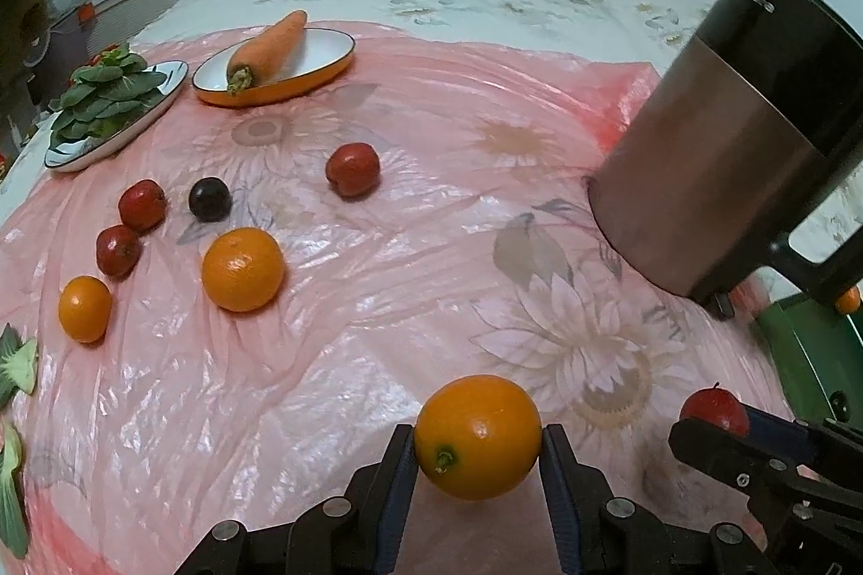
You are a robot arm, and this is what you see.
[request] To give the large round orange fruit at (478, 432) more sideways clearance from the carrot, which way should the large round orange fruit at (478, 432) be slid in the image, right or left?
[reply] right
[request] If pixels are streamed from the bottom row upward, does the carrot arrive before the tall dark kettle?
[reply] no
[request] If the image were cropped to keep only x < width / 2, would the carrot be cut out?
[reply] no
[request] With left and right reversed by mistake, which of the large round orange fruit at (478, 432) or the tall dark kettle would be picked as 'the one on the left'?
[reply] the tall dark kettle
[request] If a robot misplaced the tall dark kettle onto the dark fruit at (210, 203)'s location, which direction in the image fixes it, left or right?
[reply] right
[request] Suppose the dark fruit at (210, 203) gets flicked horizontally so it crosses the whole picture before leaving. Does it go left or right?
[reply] right
